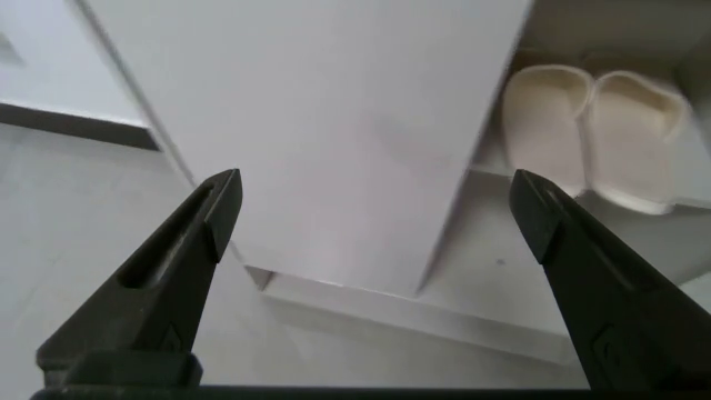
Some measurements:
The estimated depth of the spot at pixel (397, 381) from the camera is 56.5cm.
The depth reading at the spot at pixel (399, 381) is 56.5cm.
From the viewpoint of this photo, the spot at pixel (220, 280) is 67.3cm away.
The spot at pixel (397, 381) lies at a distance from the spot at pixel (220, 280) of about 36.0cm.
